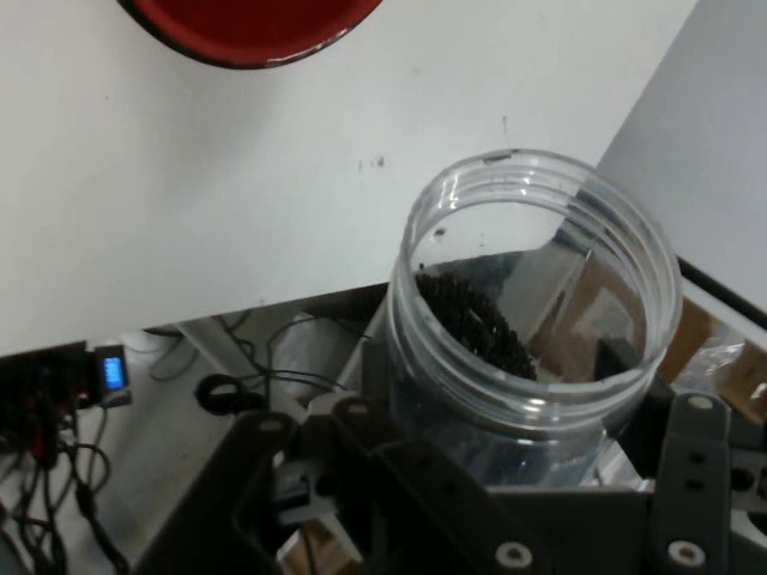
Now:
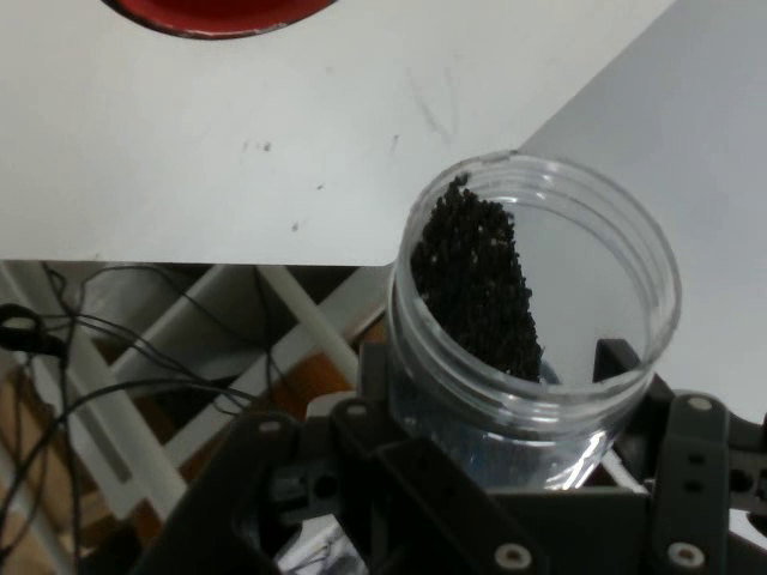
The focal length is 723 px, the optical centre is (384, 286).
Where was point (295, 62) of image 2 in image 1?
[381, 73]
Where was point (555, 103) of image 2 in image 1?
[665, 33]
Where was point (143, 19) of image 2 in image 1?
[220, 63]
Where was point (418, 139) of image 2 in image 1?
[527, 111]
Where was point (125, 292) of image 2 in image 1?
[311, 347]
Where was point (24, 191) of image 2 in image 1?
[183, 256]
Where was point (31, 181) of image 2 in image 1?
[186, 246]
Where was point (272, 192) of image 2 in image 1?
[398, 202]
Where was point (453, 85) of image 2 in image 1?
[546, 47]
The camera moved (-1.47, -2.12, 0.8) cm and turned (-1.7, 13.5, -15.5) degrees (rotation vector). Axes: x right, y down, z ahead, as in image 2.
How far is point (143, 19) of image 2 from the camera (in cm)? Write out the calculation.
Match in image 1: (220, 63)
Lens distortion: small
With the camera's turn undone = (220, 63) rotated by (1.7, -13.5, 15.5) degrees = (104, -42)
Disparity in y = -42 - 19 = -61 px
Pixels from centre = -42 - 286 = -328 px
Depth = (focal length * move down - pixels from centre * move ahead) / disparity = (723 * (-2.12) - (-328) * 0.8) / (-61) = (-1532.76 - (-262.4)) / (-61) = -1270.36 / (-61) = 20.8 cm
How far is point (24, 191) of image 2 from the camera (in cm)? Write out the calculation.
Match in image 1: (183, 256)
Lens distortion: small
With the camera's turn undone = (183, 256) rotated by (1.7, -13.5, 15.5) degrees = (5, 148)
Disparity in y = 148 - 191 = -43 px
Pixels from centre = 148 - 286 = -138 px
Depth = (focal length * move down - pixels from centre * move ahead) / disparity = (723 * (-2.12) - (-138) * 0.8) / (-43) = (-1532.76 - (-110.4)) / (-43) = -1422.36 / (-43) = 33.1 cm
